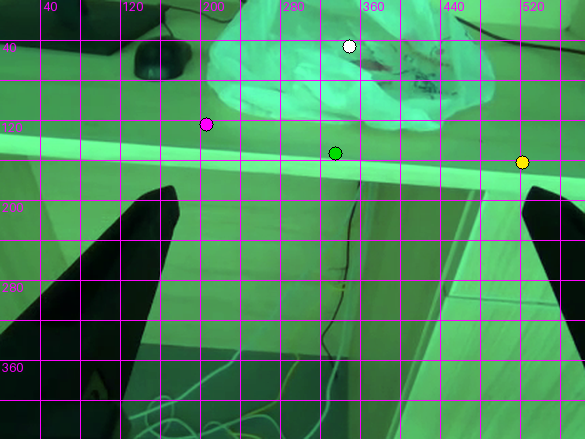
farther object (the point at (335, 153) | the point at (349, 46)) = The point at (349, 46)
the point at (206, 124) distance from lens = 0.406 metres
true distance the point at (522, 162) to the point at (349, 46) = 0.297 metres
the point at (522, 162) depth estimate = 0.372 metres
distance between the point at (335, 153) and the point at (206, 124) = 0.121 metres
